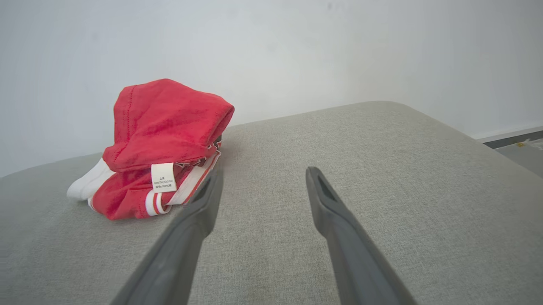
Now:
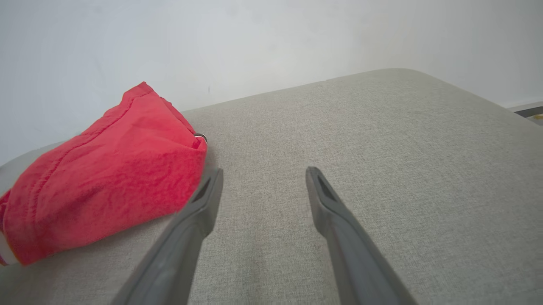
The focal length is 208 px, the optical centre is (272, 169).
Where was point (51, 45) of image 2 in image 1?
[43, 67]
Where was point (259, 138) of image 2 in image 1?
[247, 174]
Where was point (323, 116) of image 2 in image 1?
[311, 152]
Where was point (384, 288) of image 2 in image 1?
on the gripper
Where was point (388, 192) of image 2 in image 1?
[374, 239]
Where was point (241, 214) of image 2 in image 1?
[225, 261]
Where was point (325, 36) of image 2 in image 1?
[315, 67]
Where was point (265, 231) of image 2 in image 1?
[249, 281]
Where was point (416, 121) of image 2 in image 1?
[401, 160]
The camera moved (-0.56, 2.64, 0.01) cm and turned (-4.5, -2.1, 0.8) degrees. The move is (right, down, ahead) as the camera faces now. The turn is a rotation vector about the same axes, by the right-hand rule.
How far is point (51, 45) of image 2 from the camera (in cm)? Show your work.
In image 1: (43, 67)
Lens distortion: too large to triangulate
Depth by eye ~ 50.8 cm
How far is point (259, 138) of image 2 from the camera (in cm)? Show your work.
In image 1: (247, 174)
Lens distortion: small
Corrected for the turn = (247, 174) rotated by (4.5, 2.1, -0.8) degrees = (255, 158)
Shift in y = 158 - 138 = 20 px
Pixels from centre = 158 - 169 = -11 px
Depth = (focal length * move down - pixels from centre * move ahead) / shift = (208 * 2.64 - (-11) * 0.01) / 20 = (549.12 - (-0.11)) / 20 = 549.23 / 20 = 27.5 cm
